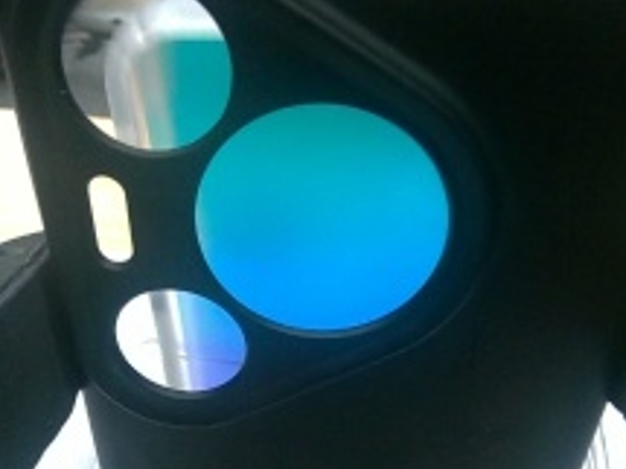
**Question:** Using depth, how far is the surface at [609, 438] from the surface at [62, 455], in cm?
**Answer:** 16.7 cm

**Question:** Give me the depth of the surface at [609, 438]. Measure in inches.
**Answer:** 7.5 in

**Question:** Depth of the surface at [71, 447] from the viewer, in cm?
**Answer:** 19.0 cm

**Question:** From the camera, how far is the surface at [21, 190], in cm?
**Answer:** 29.7 cm

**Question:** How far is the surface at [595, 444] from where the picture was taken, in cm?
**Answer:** 18.9 cm

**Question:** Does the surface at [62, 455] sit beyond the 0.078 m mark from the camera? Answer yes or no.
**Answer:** Yes

